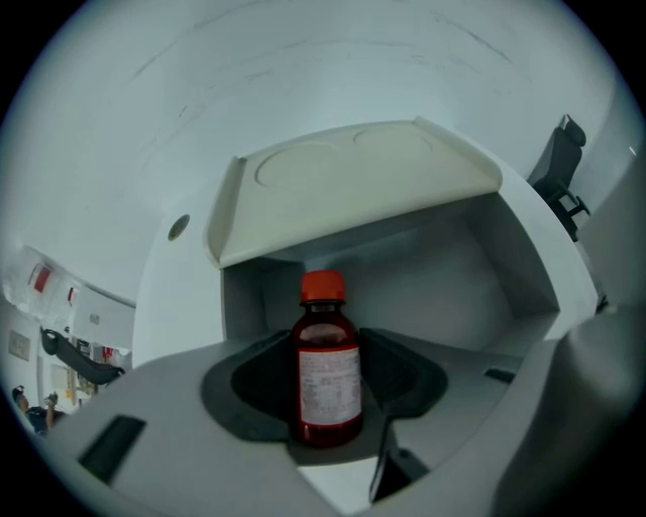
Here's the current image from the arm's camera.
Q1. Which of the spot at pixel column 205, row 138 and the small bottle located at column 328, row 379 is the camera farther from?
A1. the spot at pixel column 205, row 138

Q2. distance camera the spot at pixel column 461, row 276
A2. about 10.8 cm

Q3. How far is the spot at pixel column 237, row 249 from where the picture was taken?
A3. about 8.2 cm

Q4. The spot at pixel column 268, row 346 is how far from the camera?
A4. about 6.5 cm

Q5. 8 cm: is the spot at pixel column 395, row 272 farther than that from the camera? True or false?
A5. true

